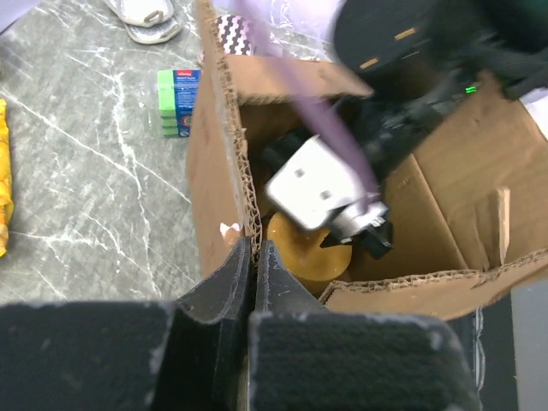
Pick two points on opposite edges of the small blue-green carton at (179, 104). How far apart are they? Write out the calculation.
Actual size ≈ 9.4 cm
Opposite edges: (179, 69), (179, 137)
Size in the image = 137 − 69 = 68 px
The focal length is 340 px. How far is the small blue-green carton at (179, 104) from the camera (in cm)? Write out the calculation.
Distance = focal length × actual size / size in the image = 340 × 9.4 / 68 = 47.0 cm
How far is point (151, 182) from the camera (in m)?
0.461
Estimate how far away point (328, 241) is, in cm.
23.3
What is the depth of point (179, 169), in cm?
47.6
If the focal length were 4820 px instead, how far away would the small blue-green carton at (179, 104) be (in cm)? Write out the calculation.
Distance = focal length × actual size / size in the image = 4820 × 9.4 / 68 = 666.3 cm
